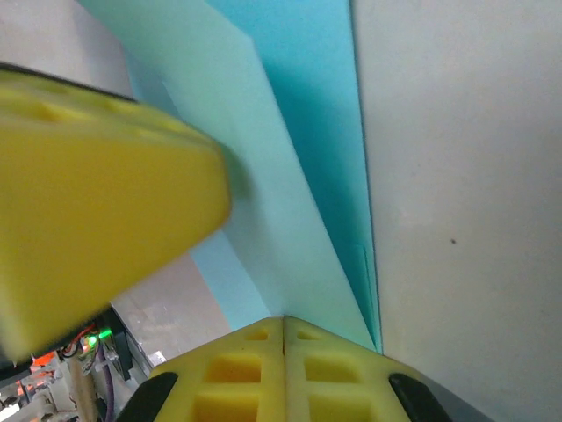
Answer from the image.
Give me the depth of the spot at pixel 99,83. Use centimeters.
15cm
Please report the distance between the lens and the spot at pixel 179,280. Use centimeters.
15cm
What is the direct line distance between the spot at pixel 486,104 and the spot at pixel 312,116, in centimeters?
3cm
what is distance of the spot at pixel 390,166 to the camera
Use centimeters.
6cm
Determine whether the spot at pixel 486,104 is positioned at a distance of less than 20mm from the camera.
no
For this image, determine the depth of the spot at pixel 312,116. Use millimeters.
66mm
